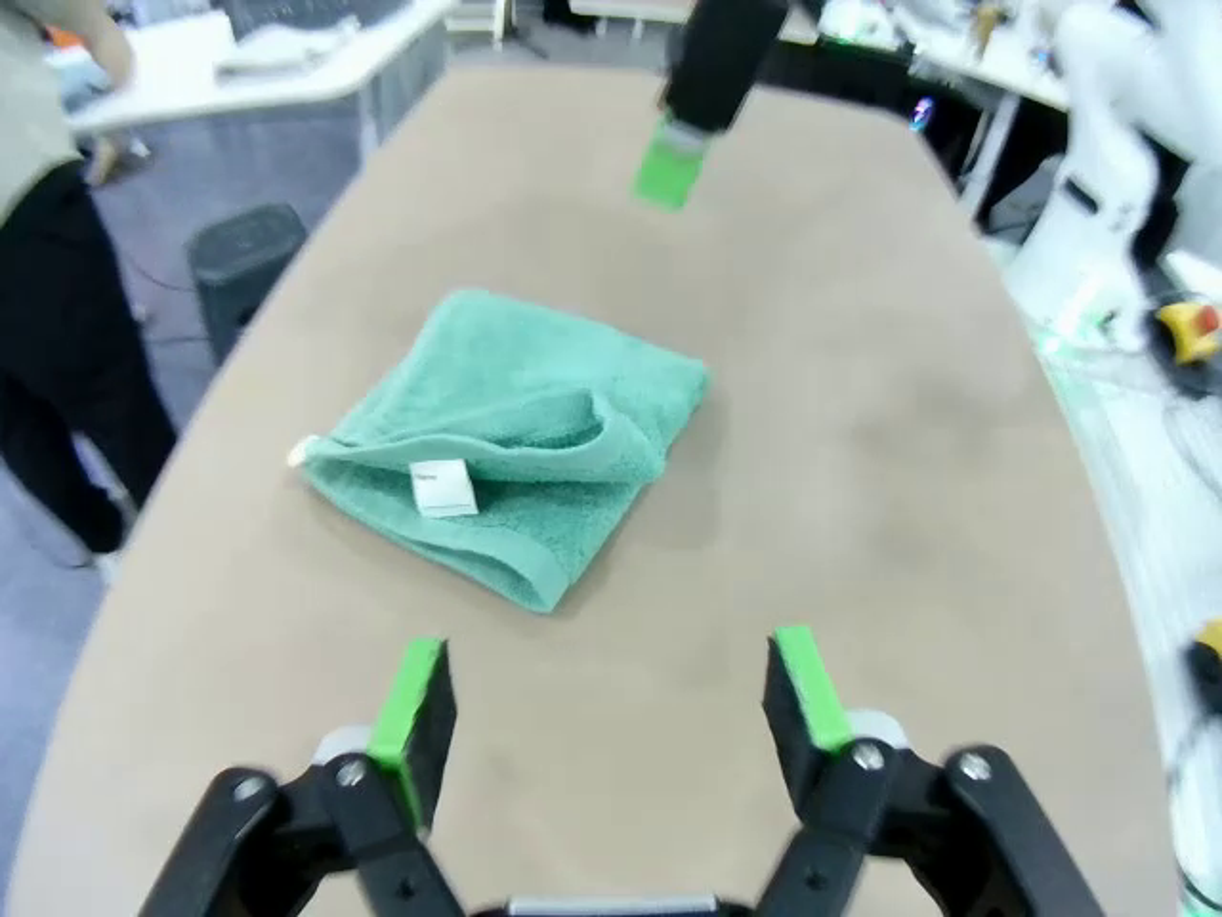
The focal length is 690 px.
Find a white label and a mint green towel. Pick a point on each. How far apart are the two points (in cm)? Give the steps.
White label: at (443, 491), depth: about 34.9 cm
Mint green towel: at (562, 411), depth: about 38.2 cm
Difference in the image plane: about 7.3 cm
Depth difference = 38.2 - 34.9 = 3.3 cm
Total distance = sqrt(difference in the image plane^2 + depth difference^2) = sqrt(7.3^2 + 3.3^2) = 8.0 cm
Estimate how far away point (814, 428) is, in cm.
41.2
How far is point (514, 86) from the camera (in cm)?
72.6
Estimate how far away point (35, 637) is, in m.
1.14
